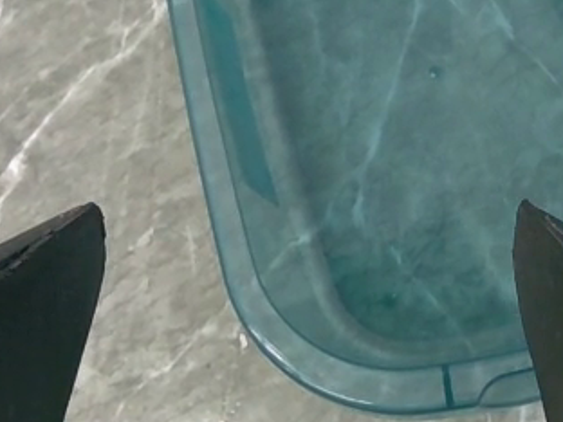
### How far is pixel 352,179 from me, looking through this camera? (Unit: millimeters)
It's roughly 394 millimeters from the lens.

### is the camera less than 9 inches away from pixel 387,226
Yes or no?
no

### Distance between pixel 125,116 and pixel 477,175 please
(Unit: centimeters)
The distance is about 21.6 centimeters.

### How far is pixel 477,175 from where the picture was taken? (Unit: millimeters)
Depth: 377 millimeters.

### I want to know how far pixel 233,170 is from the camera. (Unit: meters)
Its depth is about 0.324 meters.

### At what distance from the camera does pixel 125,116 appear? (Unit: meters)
Maybe 0.443 meters.

